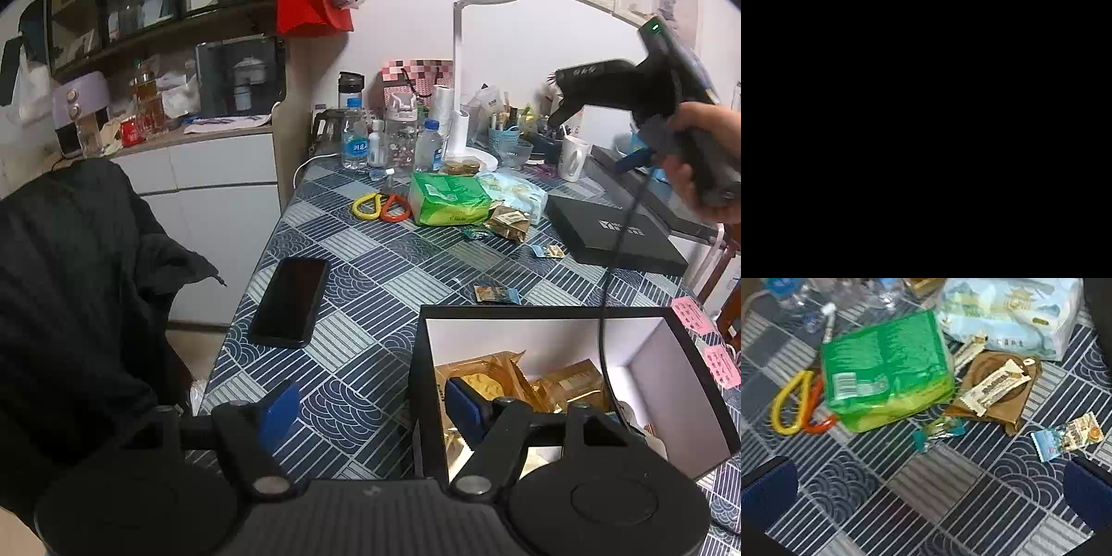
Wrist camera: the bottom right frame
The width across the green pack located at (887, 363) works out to 0.134 m.
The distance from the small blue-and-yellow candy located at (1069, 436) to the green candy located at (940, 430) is 0.128 m.
